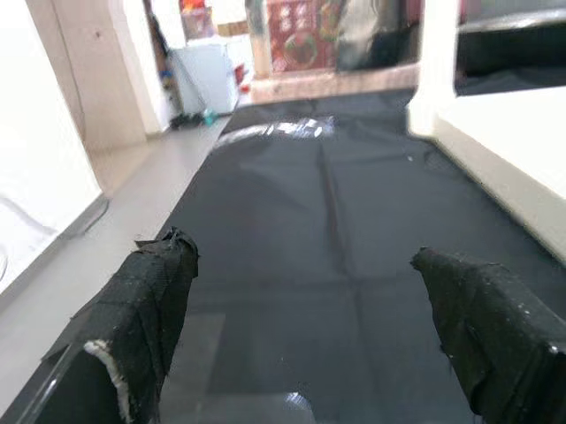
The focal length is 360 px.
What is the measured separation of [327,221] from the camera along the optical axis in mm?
273

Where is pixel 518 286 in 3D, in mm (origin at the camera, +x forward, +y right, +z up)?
(71, 45, -14)

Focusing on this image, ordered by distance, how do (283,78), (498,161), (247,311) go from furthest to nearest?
(283,78)
(498,161)
(247,311)

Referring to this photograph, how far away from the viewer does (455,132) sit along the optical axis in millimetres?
349

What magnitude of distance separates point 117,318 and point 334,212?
231mm

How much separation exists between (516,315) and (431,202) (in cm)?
22.8

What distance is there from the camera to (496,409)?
0.07m

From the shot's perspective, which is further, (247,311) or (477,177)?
(477,177)

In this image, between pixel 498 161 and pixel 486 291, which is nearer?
pixel 486 291

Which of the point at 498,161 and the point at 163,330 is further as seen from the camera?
the point at 498,161

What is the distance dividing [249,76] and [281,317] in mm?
959

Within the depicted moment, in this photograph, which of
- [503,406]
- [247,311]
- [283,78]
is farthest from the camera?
[283,78]

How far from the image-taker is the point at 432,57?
38.8 centimetres

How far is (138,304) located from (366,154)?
345 millimetres

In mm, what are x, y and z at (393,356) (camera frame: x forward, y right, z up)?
(162, 48, -64)

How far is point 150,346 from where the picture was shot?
2.75 inches

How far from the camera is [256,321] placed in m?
0.19

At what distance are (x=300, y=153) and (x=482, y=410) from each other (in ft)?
1.16

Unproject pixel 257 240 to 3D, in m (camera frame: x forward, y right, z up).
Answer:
(0.260, -0.021, -0.020)

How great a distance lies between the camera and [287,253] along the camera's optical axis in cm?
24.1

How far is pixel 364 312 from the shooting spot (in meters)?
0.19

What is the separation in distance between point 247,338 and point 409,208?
0.16 meters

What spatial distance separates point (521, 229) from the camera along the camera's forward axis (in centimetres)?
23.4
